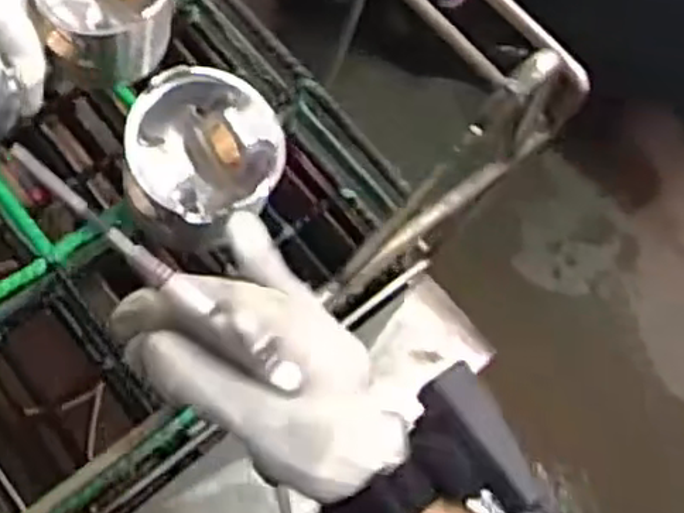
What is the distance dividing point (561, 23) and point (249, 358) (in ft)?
3.90

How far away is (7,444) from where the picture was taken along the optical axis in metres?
0.80

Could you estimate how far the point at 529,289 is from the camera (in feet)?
5.36

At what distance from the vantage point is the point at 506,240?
1630 millimetres

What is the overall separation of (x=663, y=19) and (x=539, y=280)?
0.48m

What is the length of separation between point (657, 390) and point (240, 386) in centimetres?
130.0

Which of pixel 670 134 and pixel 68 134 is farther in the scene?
pixel 670 134

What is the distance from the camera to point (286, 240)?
0.80 m

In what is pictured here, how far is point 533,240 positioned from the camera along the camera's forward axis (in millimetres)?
1621

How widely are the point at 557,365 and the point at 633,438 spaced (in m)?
0.16

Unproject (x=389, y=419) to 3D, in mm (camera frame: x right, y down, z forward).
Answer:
(20, 78, 451)

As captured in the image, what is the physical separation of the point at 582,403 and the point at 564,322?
0.447 ft

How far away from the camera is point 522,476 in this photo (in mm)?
438

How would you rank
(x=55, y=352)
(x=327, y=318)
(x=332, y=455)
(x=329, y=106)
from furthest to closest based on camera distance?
(x=55, y=352) > (x=329, y=106) > (x=327, y=318) > (x=332, y=455)

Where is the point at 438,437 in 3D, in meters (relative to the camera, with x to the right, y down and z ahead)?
(0.042, 0.083, 0.439)

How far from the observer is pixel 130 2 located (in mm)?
686

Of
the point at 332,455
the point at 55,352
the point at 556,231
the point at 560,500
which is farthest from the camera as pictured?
the point at 556,231

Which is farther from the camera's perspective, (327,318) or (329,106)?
(329,106)

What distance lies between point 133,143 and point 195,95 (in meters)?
0.07

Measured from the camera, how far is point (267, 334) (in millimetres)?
406

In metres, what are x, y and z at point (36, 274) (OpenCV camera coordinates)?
(-0.234, 0.014, 0.654)

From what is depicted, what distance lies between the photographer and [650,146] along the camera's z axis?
1.55 meters
